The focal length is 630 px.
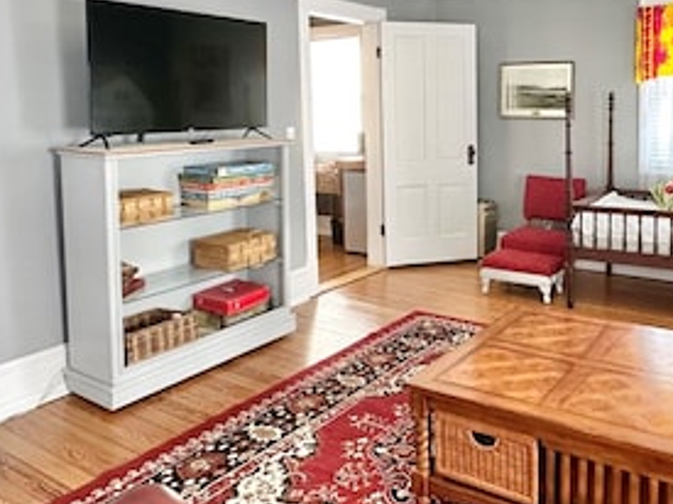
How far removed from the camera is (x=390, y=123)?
5.21m

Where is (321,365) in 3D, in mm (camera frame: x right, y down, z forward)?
(-36, 579, 3590)

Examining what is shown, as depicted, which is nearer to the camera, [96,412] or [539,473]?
[539,473]

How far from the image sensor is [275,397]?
3.25m

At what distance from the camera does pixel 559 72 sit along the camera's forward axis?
501 centimetres

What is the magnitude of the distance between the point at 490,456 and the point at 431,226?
352cm

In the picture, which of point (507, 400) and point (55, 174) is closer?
point (507, 400)

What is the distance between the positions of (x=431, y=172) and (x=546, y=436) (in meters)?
3.69

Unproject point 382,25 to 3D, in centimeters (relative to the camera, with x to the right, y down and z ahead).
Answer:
(41, -190, 503)

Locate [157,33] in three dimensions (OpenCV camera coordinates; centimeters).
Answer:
(-89, -115, 330)

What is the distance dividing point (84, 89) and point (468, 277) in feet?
10.2

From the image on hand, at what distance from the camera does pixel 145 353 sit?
340 cm

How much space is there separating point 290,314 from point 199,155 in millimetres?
1123

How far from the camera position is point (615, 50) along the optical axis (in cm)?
466

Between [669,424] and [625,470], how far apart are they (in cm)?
19

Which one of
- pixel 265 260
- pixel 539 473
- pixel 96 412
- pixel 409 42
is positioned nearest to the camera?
pixel 539 473

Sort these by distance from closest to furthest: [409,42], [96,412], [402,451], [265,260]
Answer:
[402,451] → [96,412] → [265,260] → [409,42]

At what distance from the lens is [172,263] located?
3.92 m

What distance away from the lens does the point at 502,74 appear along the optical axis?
534 centimetres

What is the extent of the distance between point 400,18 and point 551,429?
168 inches

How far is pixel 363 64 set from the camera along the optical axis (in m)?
5.28

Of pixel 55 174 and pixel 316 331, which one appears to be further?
pixel 316 331

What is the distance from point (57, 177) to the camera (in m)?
3.34
